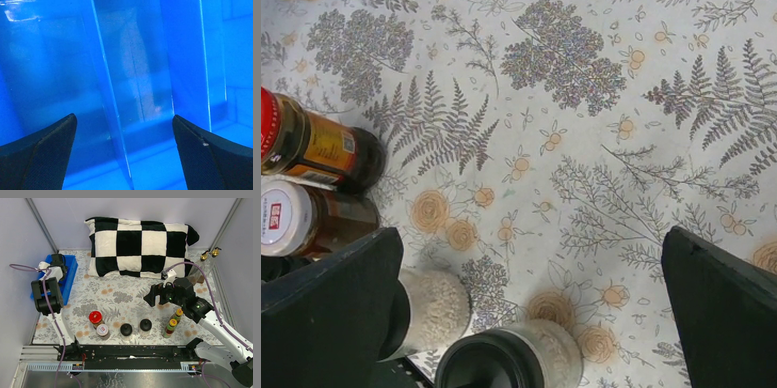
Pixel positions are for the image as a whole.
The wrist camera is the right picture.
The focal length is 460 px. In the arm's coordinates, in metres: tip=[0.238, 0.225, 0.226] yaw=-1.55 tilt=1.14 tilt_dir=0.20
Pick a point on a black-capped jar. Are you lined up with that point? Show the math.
Black-capped jar: pixel (508, 381)
Where the gripper would land if it went straight down: (640, 264)
Error right in the image ~ -0.058 m
Error up in the image ~ -0.068 m
Image right, in the arm's axes = (cos(yaw), sin(yaw)) = (cos(-1.55), sin(-1.55)) = (0.021, -1.000)
Image up, in the arm's axes = (-sin(yaw), cos(yaw)) = (1.000, 0.021)
Move = error right * image right + error up * image up = -0.058 * (0.021, -1.000) + (-0.068) * (1.000, 0.021) = (-0.069, 0.057) m
Target = tip + move = (0.238, 0.225) + (-0.069, 0.057) = (0.169, 0.282) m
Distance to move = sqrt((-0.069)**2 + 0.057**2) = 0.089 m
Lined up (within 0.02 m)? 0.089 >= 0.02, so no
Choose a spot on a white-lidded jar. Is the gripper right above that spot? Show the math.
White-lidded jar: pixel (289, 219)
Where the gripper would land if it went straight down: (640, 264)
Error right in the image ~ -0.251 m
Error up in the image ~ 0.035 m
Image right, in the arm's axes = (cos(yaw), sin(yaw)) = (cos(-1.55), sin(-1.55)) = (0.021, -1.000)
Image up, in the arm's axes = (-sin(yaw), cos(yaw)) = (1.000, 0.021)
Move = error right * image right + error up * image up = -0.251 * (0.021, -1.000) + 0.035 * (1.000, 0.021) = (0.030, 0.252) m
Target = tip + move = (0.238, 0.225) + (0.030, 0.252) = (0.268, 0.477) m
Distance to move = sqrt(0.030**2 + 0.252**2) = 0.254 m
Lined up (within 0.02 m)? 0.254 >= 0.02, so no
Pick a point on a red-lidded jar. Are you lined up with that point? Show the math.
Red-lidded jar: pixel (274, 134)
Where the gripper would land if it went straight down: (640, 264)
Error right in the image ~ -0.237 m
Error up in the image ~ 0.093 m
Image right, in the arm's axes = (cos(yaw), sin(yaw)) = (cos(-1.55), sin(-1.55)) = (0.021, -1.000)
Image up, in the arm's axes = (-sin(yaw), cos(yaw)) = (1.000, 0.021)
Move = error right * image right + error up * image up = -0.237 * (0.021, -1.000) + 0.093 * (1.000, 0.021) = (0.088, 0.239) m
Target = tip + move = (0.238, 0.225) + (0.088, 0.239) = (0.326, 0.464) m
Distance to move = sqrt(0.088**2 + 0.239**2) = 0.255 m
Lined up (within 0.02 m)? 0.255 >= 0.02, so no
